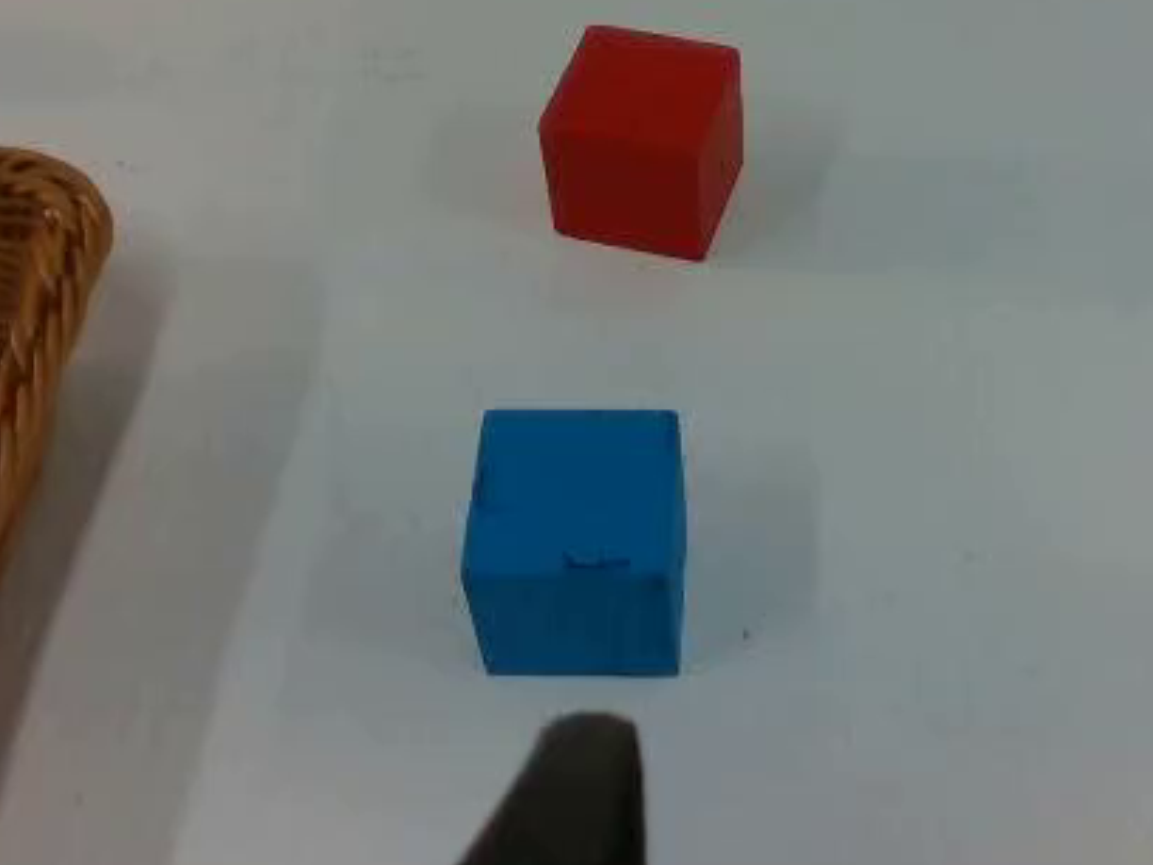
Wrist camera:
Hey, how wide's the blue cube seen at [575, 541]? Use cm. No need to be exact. 5
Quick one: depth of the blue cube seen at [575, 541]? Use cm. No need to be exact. 40
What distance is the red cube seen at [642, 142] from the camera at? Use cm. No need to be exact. 49
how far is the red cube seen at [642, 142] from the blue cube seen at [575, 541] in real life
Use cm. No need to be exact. 14
